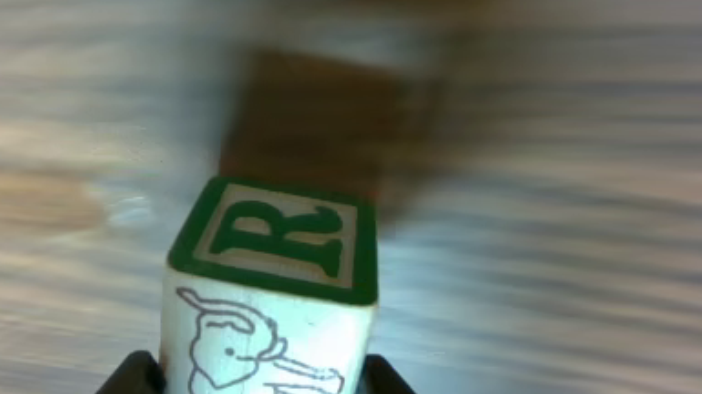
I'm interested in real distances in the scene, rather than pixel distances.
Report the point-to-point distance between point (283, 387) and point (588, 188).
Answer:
The distance separating point (283, 387) and point (588, 188) is roughly 2.3 in.
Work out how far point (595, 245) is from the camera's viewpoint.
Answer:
The distance from the camera to point (595, 245) is 4.2 in.
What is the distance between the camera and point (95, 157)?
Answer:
Point (95, 157) is at a depth of 4.1 in.
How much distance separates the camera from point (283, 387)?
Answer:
The estimated depth of point (283, 387) from the camera is 3.4 in.
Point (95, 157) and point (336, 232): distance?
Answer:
The distance separating point (95, 157) and point (336, 232) is roughly 1.9 in.
